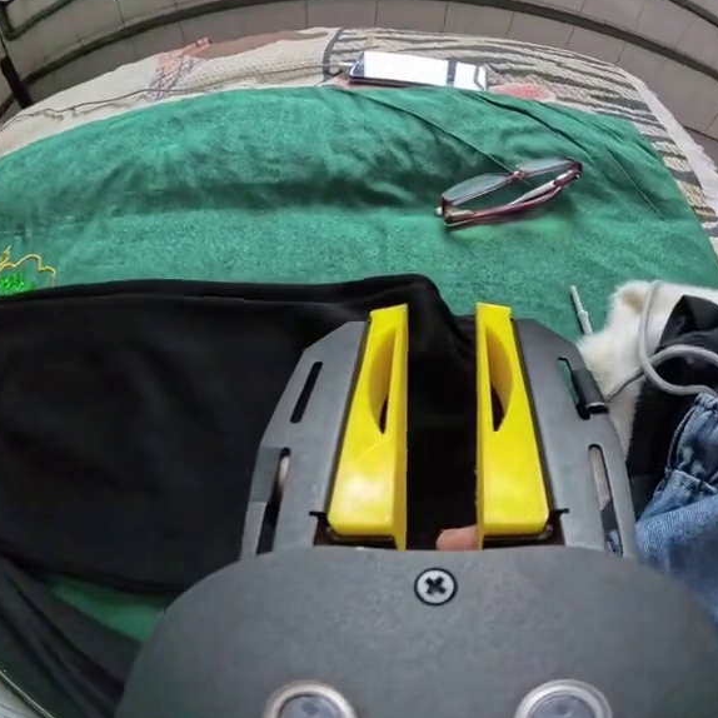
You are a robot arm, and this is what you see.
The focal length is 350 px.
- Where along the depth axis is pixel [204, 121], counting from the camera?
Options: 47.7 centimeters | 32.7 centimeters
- 32.7 centimeters
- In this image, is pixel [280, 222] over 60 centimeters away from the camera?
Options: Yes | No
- No
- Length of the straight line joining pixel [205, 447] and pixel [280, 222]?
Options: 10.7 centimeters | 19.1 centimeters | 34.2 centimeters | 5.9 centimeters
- 19.1 centimeters
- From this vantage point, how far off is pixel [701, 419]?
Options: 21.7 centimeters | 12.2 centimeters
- 12.2 centimeters
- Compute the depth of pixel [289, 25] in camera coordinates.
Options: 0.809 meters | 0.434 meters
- 0.809 meters
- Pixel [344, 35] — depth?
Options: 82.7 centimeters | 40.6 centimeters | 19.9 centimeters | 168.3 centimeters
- 40.6 centimeters
